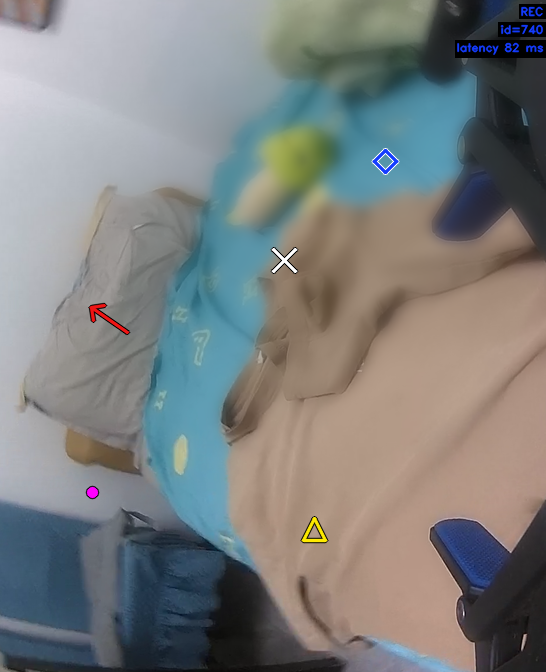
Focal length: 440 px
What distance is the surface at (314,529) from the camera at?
About 35.1 cm
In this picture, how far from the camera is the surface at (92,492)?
About 115.9 cm
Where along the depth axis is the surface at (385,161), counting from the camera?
About 46.2 cm
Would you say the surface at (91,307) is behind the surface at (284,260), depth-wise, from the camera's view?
Yes
